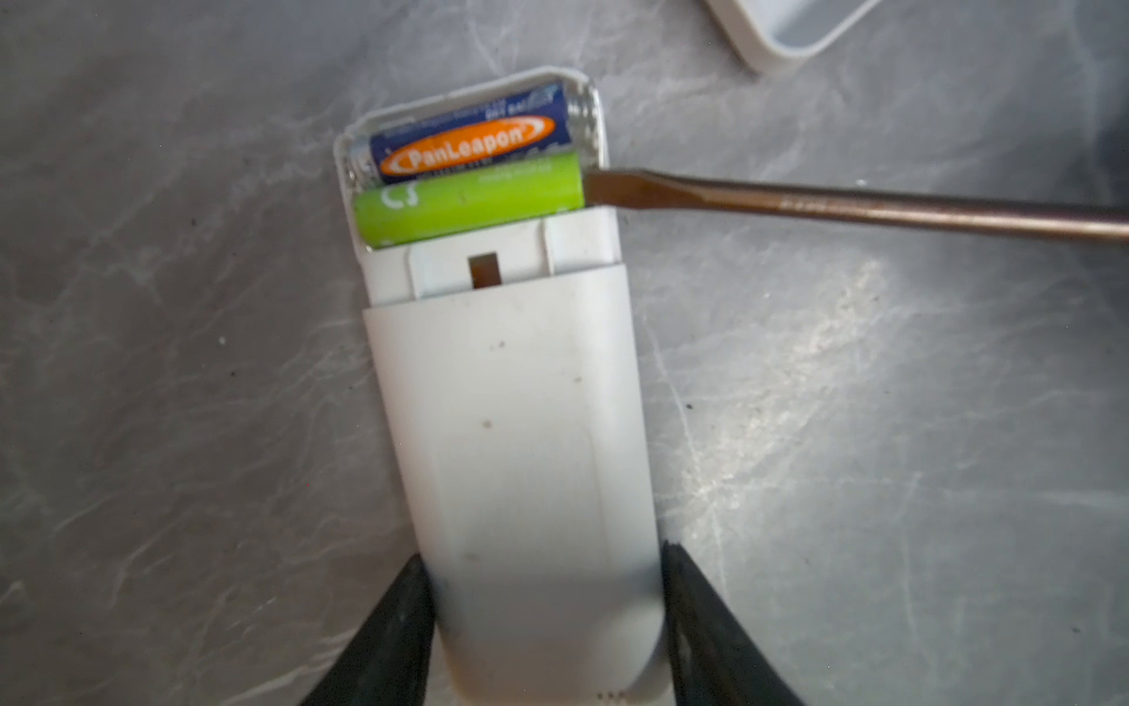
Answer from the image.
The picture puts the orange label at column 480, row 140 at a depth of seven centimetres.
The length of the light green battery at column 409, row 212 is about four centimetres.
